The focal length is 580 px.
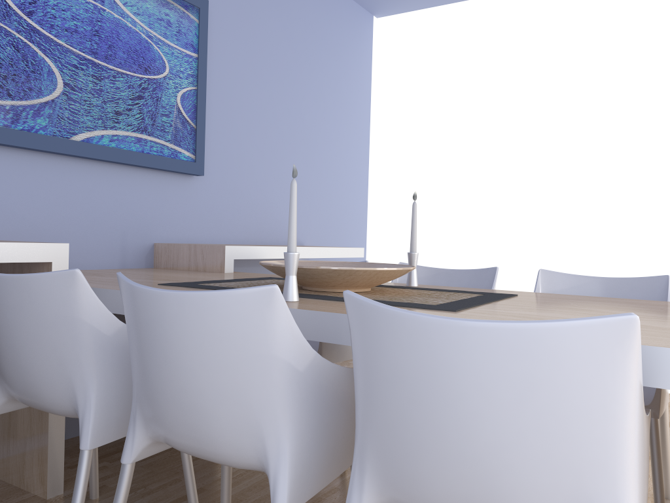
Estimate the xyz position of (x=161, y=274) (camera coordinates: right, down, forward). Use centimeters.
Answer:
(-70, 9, 235)

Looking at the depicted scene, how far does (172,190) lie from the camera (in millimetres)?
2917

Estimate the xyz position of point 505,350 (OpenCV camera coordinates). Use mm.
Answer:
(228, 132, 777)

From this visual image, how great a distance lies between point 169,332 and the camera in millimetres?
1112

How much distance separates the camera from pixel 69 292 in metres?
1.35

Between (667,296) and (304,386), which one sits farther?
(667,296)

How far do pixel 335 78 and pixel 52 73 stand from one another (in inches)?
90.4

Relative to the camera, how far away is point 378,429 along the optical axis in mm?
939

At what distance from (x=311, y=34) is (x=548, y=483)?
143 inches

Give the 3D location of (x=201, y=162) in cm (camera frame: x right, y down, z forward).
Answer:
(-69, -46, 299)

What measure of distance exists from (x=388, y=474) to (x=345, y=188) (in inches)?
139

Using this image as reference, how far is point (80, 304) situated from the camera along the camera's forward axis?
4.45 feet

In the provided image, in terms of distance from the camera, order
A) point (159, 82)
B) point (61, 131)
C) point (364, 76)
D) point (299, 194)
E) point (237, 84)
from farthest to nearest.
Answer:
point (364, 76) > point (299, 194) > point (237, 84) > point (159, 82) > point (61, 131)

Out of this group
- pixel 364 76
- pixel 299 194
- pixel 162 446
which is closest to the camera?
pixel 162 446

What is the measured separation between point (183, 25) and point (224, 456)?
2344 millimetres

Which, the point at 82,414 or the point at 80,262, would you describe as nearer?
the point at 82,414

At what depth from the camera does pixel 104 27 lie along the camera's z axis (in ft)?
8.11

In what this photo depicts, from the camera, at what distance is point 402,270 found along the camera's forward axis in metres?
1.69

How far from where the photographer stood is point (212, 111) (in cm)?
314

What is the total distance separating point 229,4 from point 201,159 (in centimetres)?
94

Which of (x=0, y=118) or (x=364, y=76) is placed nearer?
(x=0, y=118)

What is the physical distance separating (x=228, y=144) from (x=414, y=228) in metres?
1.54

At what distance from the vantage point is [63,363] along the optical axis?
54.4 inches
